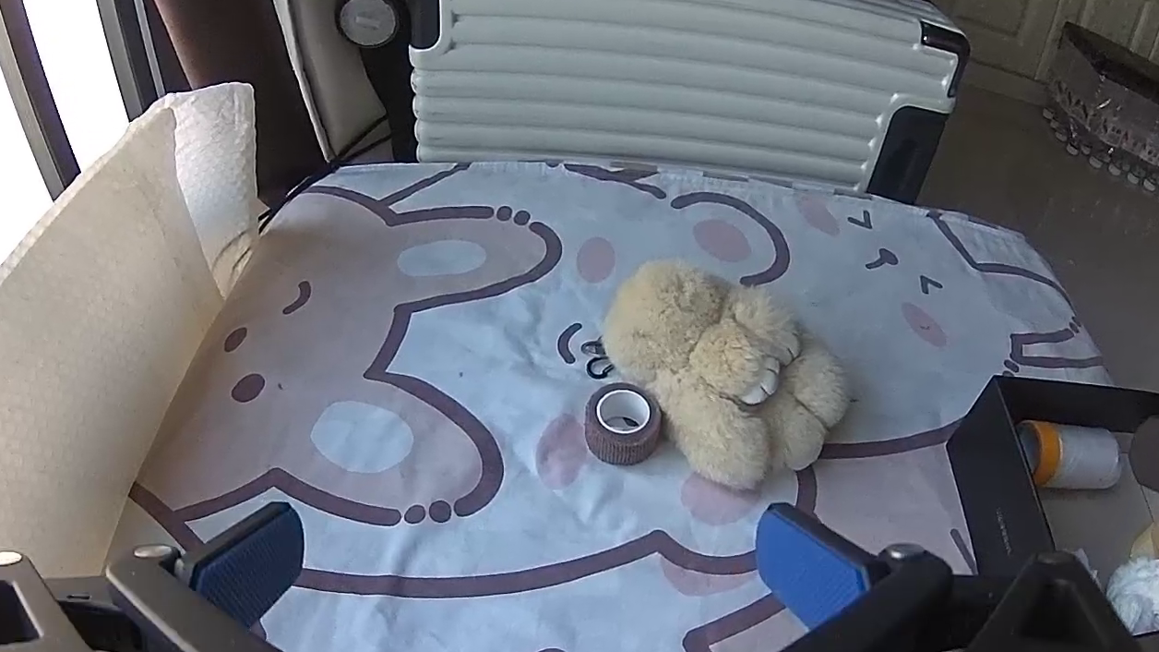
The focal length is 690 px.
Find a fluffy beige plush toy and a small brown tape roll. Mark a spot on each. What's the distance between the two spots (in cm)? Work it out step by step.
Fluffy beige plush toy: at (726, 372), depth ≈ 35.3 cm
Small brown tape roll: at (622, 426), depth ≈ 39.5 cm
Difference in the image plane ≈ 5.9 cm
Depth difference = 39.5 - 35.3 = 4.2 cm
Distance = √(difference in the image plane² + depth difference²) = √(5.9² + 4.2²) = 7.2 cm
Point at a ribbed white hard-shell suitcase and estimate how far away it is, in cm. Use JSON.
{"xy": [671, 72], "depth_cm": 51.6}
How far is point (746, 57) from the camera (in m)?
0.498
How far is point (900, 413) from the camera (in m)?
0.408
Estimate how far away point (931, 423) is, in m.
0.401
